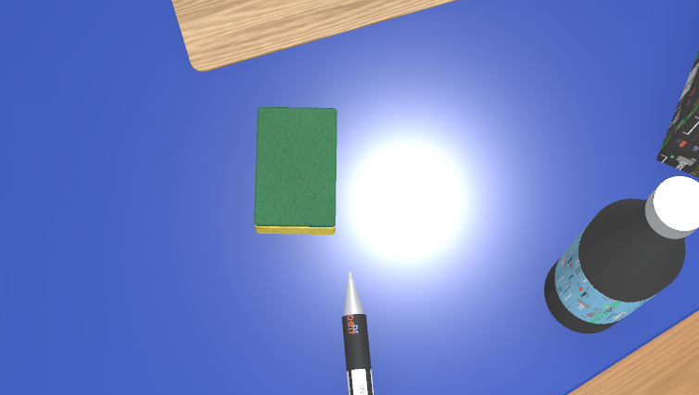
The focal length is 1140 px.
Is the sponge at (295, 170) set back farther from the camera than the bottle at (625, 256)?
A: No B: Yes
B
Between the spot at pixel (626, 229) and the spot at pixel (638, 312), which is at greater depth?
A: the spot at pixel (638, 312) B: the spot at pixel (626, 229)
A
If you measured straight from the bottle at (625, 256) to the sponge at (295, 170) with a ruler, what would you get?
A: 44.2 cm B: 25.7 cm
B
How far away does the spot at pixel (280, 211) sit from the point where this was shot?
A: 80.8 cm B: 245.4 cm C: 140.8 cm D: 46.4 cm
A
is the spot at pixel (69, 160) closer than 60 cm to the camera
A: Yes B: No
B
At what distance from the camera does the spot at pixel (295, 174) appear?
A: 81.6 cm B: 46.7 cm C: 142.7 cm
A
